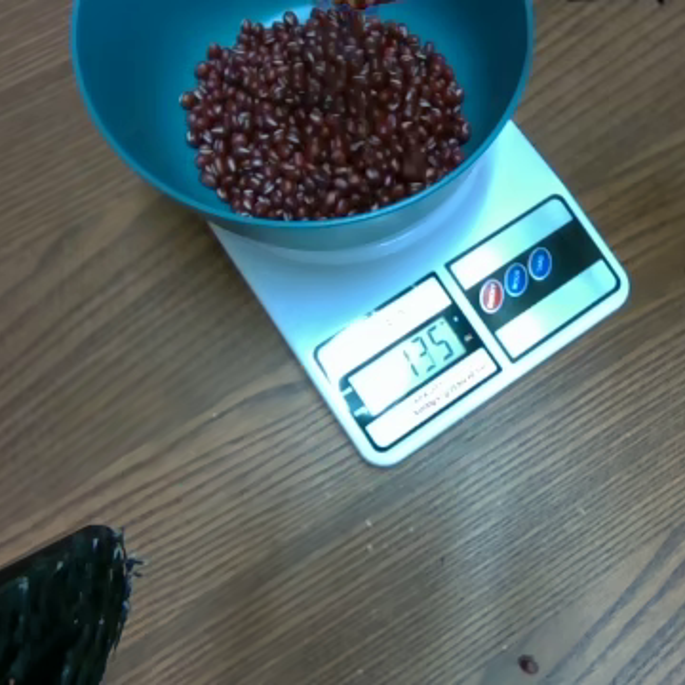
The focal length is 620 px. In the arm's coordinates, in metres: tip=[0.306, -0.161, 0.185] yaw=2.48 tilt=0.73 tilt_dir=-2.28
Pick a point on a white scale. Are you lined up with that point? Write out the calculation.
White scale: pixel (419, 316)
Spot straight below the gripper: (408, 532)
Gap right in the image ≈ 0.003 m
Gap up in the image ≈ 0.095 m
Image right, in the arm's axes = (cos(yaw), sin(yaw)) = (cos(2.48), sin(2.48)) = (-0.789, 0.614)
Image up, in the arm's axes = (-sin(yaw), cos(yaw)) = (-0.614, -0.789)
Move = gap right × image right + gap up × image up = 0.003 × (-0.789, 0.614) + 0.095 × (-0.614, -0.789) = (-0.061, -0.073) m
New position = tip + move = (0.306, -0.161) + (-0.061, -0.073) = (0.245, -0.234) m
Distance to move = √((-0.061)² + (-0.073)²) = 0.095 m
Lined up (within 0.02 m)? 0.095 ≥ 0.02, so no
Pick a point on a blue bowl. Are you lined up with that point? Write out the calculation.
Blue bowl: pixel (141, 39)
Spot straight below the gripper: (408, 532)
Gap right in the image ≈ -0.112 m
Gap up in the image ≈ 0.191 m
Image right, in the arm's axes = (cos(yaw), sin(yaw)) = (cos(2.48), sin(2.48)) = (-0.789, 0.614)
Image up, in the arm's axes = (-sin(yaw), cos(yaw)) = (-0.614, -0.789)
Move = gap right × image right + gap up × image up = -0.112 × (-0.789, 0.614) + 0.191 × (-0.614, -0.789) = (-0.029, -0.219) m
New position = tip + move = (0.306, -0.161) + (-0.029, -0.219) = (0.277, -0.380) m
Distance to move = √((-0.029)² + (-0.219)²) = 0.221 m
Lined up (within 0.02 m)? 0.221 ≥ 0.02, so no
